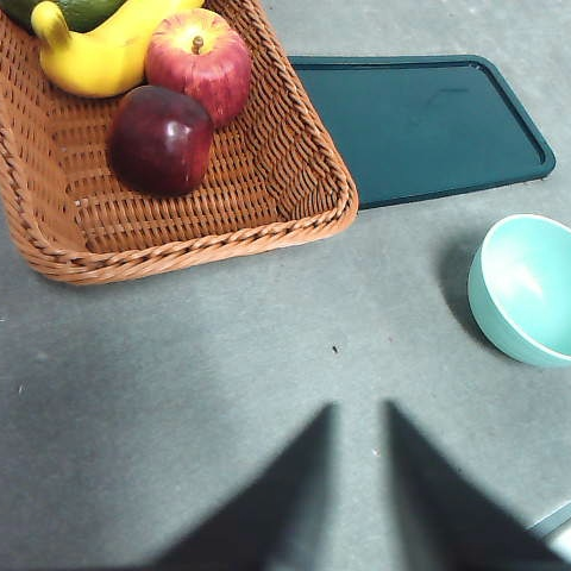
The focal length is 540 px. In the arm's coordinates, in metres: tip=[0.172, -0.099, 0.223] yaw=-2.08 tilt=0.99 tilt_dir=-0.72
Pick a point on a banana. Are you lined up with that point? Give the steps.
Banana: at (108, 46)
Where the gripper would land if lowered vertically: (245, 556)
Offset right in the image ≈ -0.128 m
Offset up in the image ≈ 0.274 m
Image right, in the arm's axes = (cos(yaw), sin(yaw)) = (cos(-2.08), sin(-2.08)) = (-0.487, -0.873)
Image up, in the arm's axes = (-sin(yaw), cos(yaw)) = (0.873, -0.487)
Move = offset right × image right + offset up × image up = -0.128 × (-0.487, -0.873) + 0.274 × (0.873, -0.487) = (0.302, -0.022) m
Target = tip + move = (0.172, -0.099) + (0.302, -0.022) = (0.474, -0.121) m
Length of the move = √(0.302² + (-0.022)²) = 0.303 m
Lined up (within 0.02 m)? 0.303 ≥ 0.02, so no
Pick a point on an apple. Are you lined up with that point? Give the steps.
Apple: at (200, 62)
Where the gripper would land if lowered vertically: (245, 556)
Offset right in the image ≈ -0.071 m
Offset up in the image ≈ 0.267 m
Image right, in the arm's axes = (cos(yaw), sin(yaw)) = (cos(-2.08), sin(-2.08)) = (-0.487, -0.873)
Image up, in the arm's axes = (-sin(yaw), cos(yaw)) = (0.873, -0.487)
Move = offset right × image right + offset up × image up = -0.071 × (-0.487, -0.873) + 0.267 × (0.873, -0.487) = (0.268, -0.068) m
Target = tip + move = (0.172, -0.099) + (0.268, -0.068) = (0.440, -0.167) m
Length of the move = √(0.268² + (-0.068)²) = 0.276 m
Lined up (within 0.02 m)? 0.276 ≥ 0.02, so no
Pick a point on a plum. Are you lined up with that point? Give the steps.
Plum: at (162, 138)
Where the gripper would land if lowered vertically: (245, 556)
Offset right in the image ≈ -0.082 m
Offset up in the image ≈ 0.207 m
Image right, in the arm's axes = (cos(yaw), sin(yaw)) = (cos(-2.08), sin(-2.08)) = (-0.487, -0.873)
Image up, in the arm's axes = (-sin(yaw), cos(yaw)) = (0.873, -0.487)
Move = offset right × image right + offset up × image up = -0.082 × (-0.487, -0.873) + 0.207 × (0.873, -0.487) = (0.221, -0.029) m
Target = tip + move = (0.172, -0.099) + (0.221, -0.029) = (0.393, -0.128) m
Length of the move = √(0.221² + (-0.029)²) = 0.223 m
Lined up (within 0.02 m)? 0.223 ≥ 0.02, so no
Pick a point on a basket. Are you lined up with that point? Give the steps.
Basket: at (305, 202)
Where the gripper would land if lowered vertically: (245, 556)
Offset right in the image ≈ 0.010 m
Offset up in the image ≈ 0.214 m
Image right, in the arm's axes = (cos(yaw), sin(yaw)) = (cos(-2.08), sin(-2.08)) = (-0.487, -0.873)
Image up, in the arm's axes = (-sin(yaw), cos(yaw)) = (0.873, -0.487)
Move = offset right × image right + offset up × image up = 0.010 × (-0.487, -0.873) + 0.214 × (0.873, -0.487) = (0.182, -0.113) m
Target = tip + move = (0.172, -0.099) + (0.182, -0.113) = (0.354, -0.212) m
Length of the move = √(0.182² + (-0.113)²) = 0.214 m
Lined up (within 0.02 m)? 0.214 ≥ 0.02, so no
